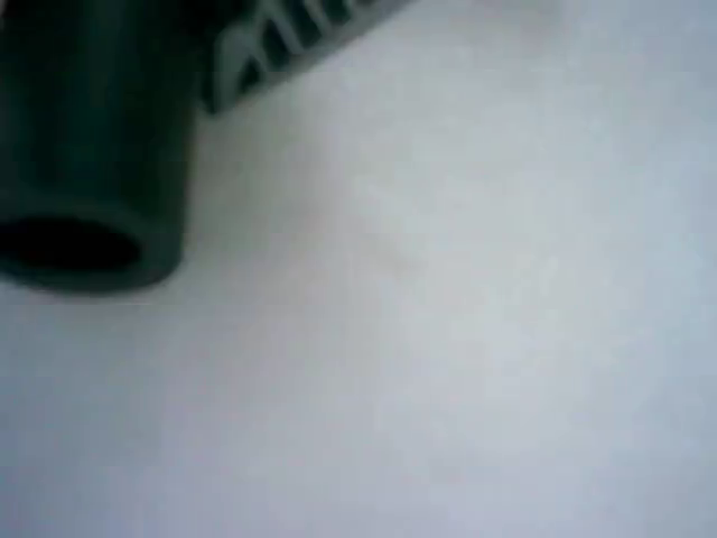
Input: camera to the spot at (625, 22) distance pls
Options: 5.7 centimetres | 12.1 centimetres
Output: 12.1 centimetres
Input: How far off is the spot at (52, 300) from whoever took this picture?
Options: 3.2 centimetres | 13.5 centimetres | 6.6 centimetres | 27.5 centimetres
Output: 13.5 centimetres
Input: How far back from the lens is the spot at (194, 268)?
Options: 13.5 centimetres | 9.4 centimetres
Output: 13.5 centimetres
